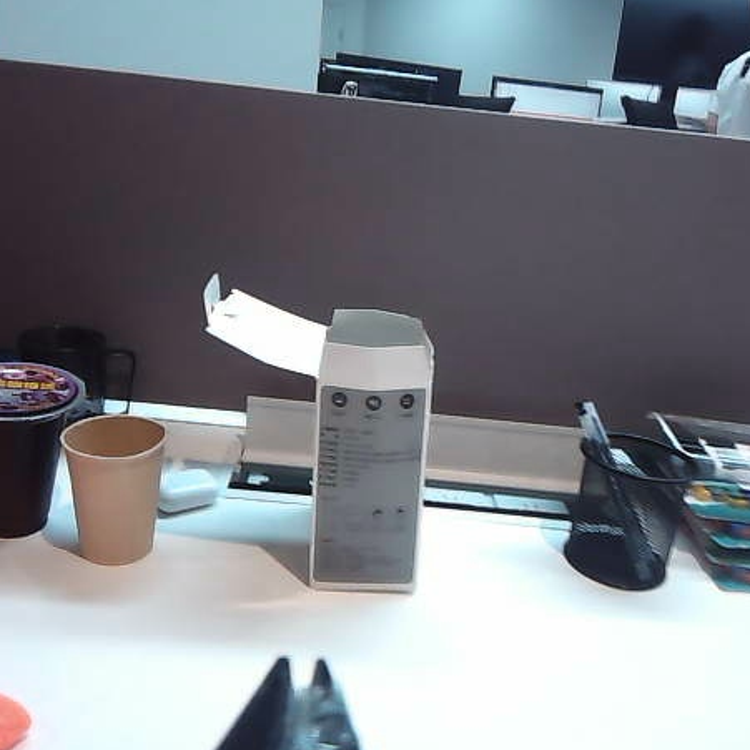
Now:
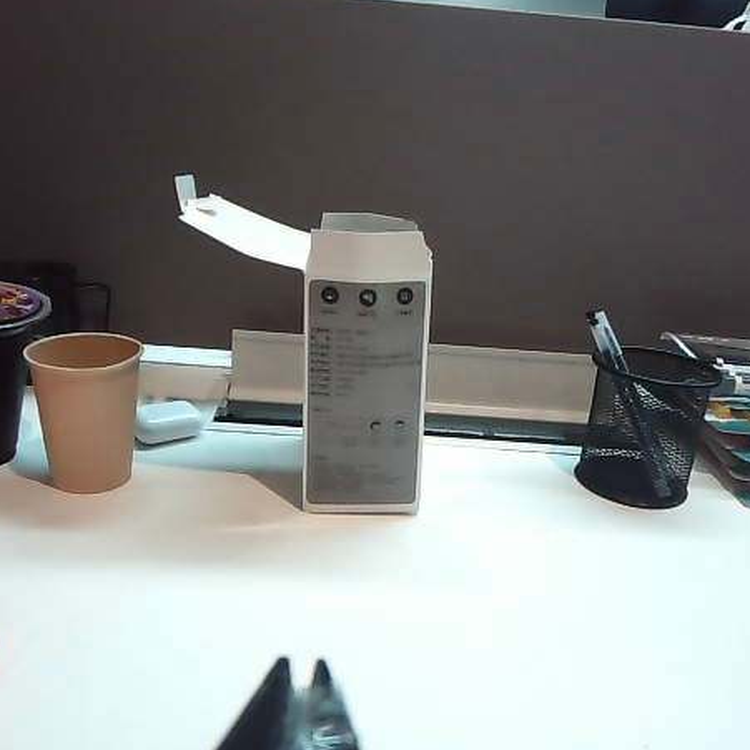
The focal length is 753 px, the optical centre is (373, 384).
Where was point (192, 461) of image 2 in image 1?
[208, 531]
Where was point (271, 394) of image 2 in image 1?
[283, 458]
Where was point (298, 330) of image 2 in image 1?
[310, 399]
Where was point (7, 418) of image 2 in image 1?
[41, 492]
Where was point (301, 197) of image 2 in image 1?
[316, 276]
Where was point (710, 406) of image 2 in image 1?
[691, 491]
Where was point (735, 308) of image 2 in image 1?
[721, 388]
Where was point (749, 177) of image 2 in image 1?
[735, 269]
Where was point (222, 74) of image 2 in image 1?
[245, 166]
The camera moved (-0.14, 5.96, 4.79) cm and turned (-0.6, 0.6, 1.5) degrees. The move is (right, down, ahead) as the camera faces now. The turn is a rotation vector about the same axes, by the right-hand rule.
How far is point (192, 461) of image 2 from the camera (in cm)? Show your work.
In image 1: (208, 531)
Lens distortion: small
Without the rotation = (208, 531) rotated by (0.6, -0.6, -1.5) degrees = (204, 528)
Shift in y = 528 - 461 = 67 px
Pixels from centre = 528 - 384 = 144 px
Depth = (focal length * move down - pixels from centre * move ahead) / shift = (753 * 5.96 - 144 * 4.79) / 67 = (4487.88 - 689.76) / 67 = 3798.12 / 67 = 56.7 cm
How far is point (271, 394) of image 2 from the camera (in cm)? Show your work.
In image 1: (283, 458)
Lens distortion: small
Without the rotation = (283, 458) rotated by (0.6, -0.6, -1.5) degrees = (277, 453)
Shift in y = 453 - 394 = 59 px
Pixels from centre = 453 - 384 = 69 px
Depth = (focal length * move down - pixels from centre * move ahead) / shift = (753 * 5.96 - 69 * 4.79) / 59 = (4487.88 - 330.51) / 59 = 4157.37 / 59 = 70.5 cm
